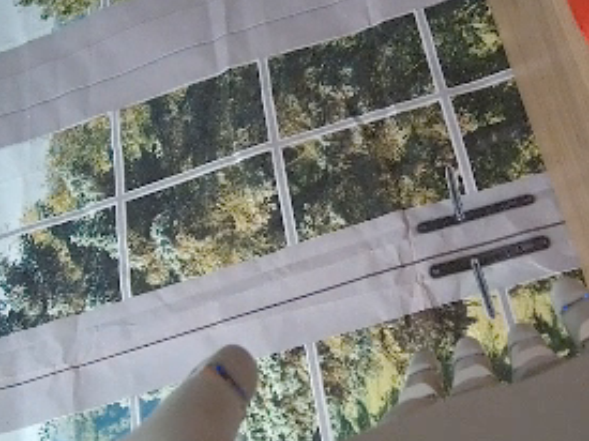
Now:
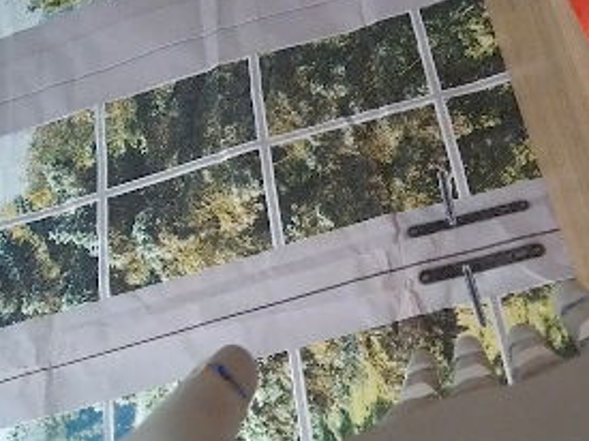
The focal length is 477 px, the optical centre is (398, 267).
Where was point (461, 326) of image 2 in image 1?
[471, 318]
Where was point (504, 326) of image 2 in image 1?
[511, 318]
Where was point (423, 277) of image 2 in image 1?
[433, 271]
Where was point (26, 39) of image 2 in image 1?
[40, 47]
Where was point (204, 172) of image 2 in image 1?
[218, 174]
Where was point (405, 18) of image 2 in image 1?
[410, 17]
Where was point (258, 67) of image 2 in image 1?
[267, 70]
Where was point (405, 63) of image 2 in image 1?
[411, 62]
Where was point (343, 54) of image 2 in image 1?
[350, 55]
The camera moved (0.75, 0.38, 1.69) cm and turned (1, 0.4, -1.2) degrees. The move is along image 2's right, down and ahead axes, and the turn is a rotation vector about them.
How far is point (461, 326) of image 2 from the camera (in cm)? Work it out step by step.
Same point in image 1: (471, 318)
Lens distortion: small
Corrected for the turn = (471, 318) rotated by (-1, -0.4, 1.2) degrees = (467, 328)
Shift in x = 467 − 461 = 6 px, too small to triangulate
Depth by eye ≈ 45.2 cm
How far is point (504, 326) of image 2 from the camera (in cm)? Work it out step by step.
Same point in image 1: (511, 318)
Lens distortion: small
Corrected for the turn = (511, 318) rotated by (-1, -0.4, 1.2) degrees = (507, 329)
Shift in x = 507 − 504 = 3 px, too small to triangulate
Depth by eye ≈ 44.9 cm
